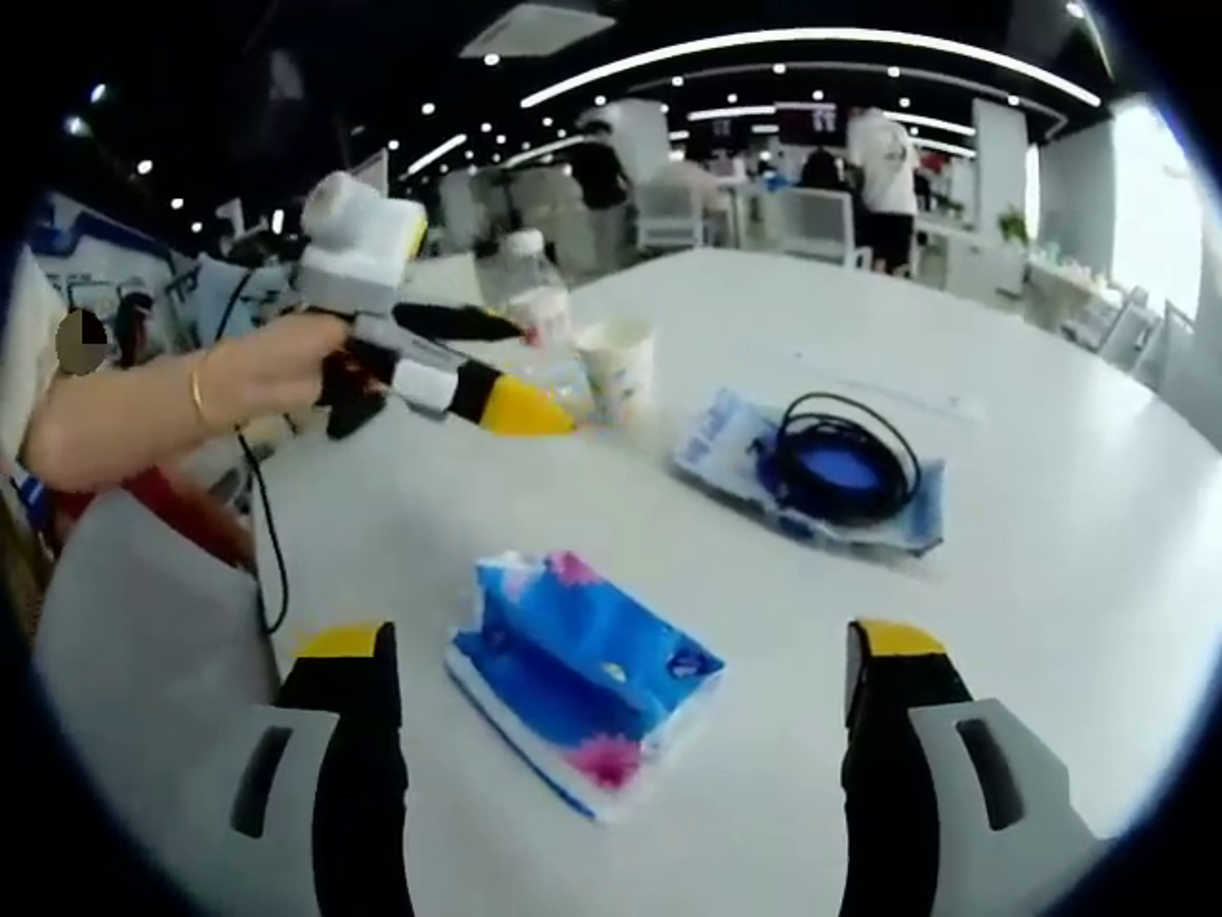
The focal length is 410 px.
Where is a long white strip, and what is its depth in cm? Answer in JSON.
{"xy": [455, 142], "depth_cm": 339.5}
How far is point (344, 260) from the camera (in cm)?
15.7
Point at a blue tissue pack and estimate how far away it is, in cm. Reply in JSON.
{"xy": [583, 679], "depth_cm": 15.7}
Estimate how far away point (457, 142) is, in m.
3.399
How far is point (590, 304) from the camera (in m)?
0.697
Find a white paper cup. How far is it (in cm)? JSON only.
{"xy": [625, 362], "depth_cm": 32.9}
